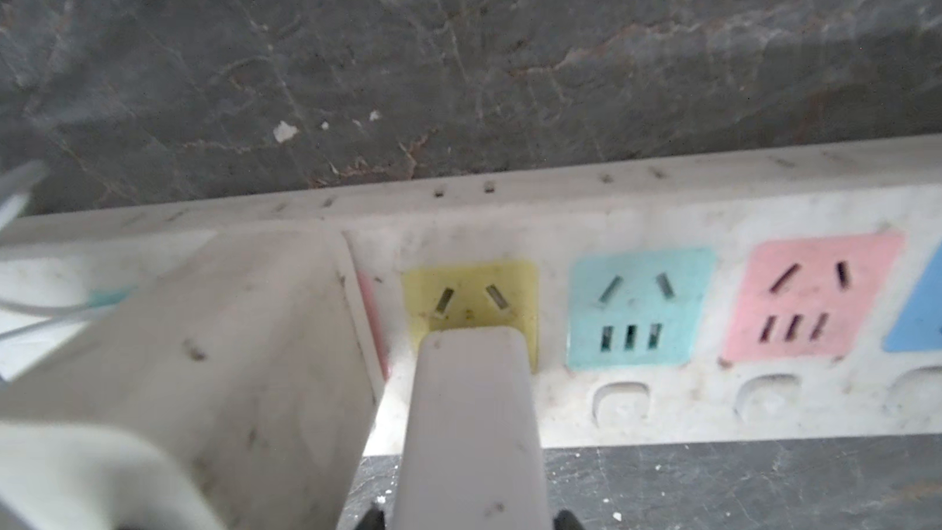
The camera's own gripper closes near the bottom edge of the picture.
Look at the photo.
Taken left-right from the claw, the power strip at (862, 206) is located 8.5 cm right.
The approach depth from the fingertips to the power strip at (862, 206) is about 2.4 cm.
